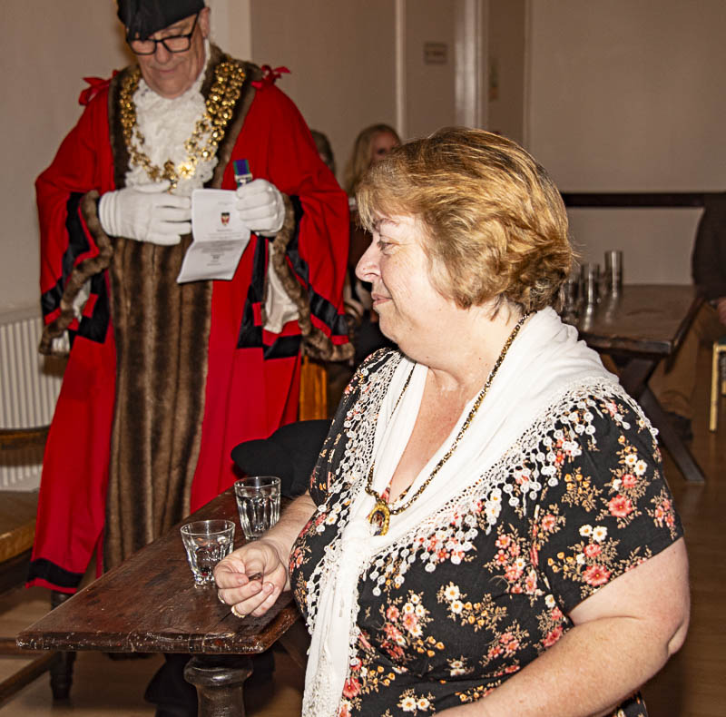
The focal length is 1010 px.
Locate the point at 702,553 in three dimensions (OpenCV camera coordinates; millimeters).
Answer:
(1262, 723, 3752)

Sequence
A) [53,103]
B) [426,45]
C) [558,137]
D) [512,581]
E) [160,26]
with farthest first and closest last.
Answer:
1. [558,137]
2. [426,45]
3. [53,103]
4. [160,26]
5. [512,581]

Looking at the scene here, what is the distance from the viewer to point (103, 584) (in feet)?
5.32

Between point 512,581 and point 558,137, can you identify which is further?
point 558,137

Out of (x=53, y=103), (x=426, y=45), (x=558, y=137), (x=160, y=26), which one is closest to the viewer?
(x=160, y=26)

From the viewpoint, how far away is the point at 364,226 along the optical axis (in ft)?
5.04

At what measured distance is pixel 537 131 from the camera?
923cm

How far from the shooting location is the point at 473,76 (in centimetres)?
782

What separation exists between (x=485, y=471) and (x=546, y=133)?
8301 mm

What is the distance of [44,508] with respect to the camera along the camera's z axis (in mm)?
2783

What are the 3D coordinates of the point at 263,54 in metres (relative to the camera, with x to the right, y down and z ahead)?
(-0.44, -1.34, 4.46)

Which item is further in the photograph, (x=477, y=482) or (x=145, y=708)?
(x=145, y=708)

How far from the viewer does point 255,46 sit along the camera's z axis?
4.34 metres

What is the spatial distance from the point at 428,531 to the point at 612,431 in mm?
278

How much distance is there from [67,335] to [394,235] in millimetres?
1746

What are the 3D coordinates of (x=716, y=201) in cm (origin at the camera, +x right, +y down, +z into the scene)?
(215, -95, 614)

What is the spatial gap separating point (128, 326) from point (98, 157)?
52cm

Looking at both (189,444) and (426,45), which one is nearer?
(189,444)

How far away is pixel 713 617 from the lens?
3.19 m

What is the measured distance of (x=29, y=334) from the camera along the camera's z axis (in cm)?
379

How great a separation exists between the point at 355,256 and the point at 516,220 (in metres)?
2.92

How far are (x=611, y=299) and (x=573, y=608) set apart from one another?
4.13 m

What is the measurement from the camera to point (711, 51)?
8594 mm
